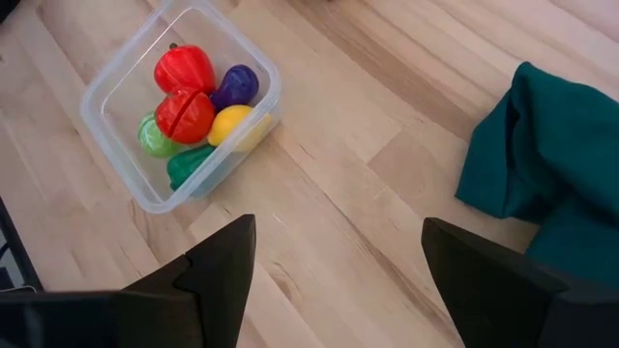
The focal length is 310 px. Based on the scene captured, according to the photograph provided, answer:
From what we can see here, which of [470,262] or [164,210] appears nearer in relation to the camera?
[470,262]

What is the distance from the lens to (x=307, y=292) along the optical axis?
0.948 feet

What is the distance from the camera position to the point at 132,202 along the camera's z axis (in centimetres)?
36.3

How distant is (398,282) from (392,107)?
158 millimetres

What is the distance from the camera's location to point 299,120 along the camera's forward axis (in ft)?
1.047

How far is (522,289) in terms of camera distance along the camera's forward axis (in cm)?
6.7

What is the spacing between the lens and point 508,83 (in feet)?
0.883

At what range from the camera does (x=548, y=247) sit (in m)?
0.204

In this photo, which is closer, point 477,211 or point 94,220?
point 477,211

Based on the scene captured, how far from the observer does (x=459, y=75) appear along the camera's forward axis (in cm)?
28.1

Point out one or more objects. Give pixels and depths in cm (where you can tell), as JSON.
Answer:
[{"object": "purple toy", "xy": [235, 86], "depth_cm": 30.5}, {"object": "darker green toy", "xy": [189, 165]}, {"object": "light green toy", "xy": [153, 137], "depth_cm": 30.9}, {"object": "box", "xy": [110, 159], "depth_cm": 28.9}, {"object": "yellow toy", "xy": [232, 123]}]

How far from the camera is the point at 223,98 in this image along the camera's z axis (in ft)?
1.015

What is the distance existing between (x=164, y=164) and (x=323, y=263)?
203 mm

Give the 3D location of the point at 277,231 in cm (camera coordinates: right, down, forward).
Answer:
(-3.0, 5.2, 30.6)

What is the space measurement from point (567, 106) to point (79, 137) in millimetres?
512

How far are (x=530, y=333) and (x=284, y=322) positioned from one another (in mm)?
256

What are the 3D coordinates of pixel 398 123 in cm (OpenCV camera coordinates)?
(8.4, -5.0, 29.0)

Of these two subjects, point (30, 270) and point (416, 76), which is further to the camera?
point (30, 270)
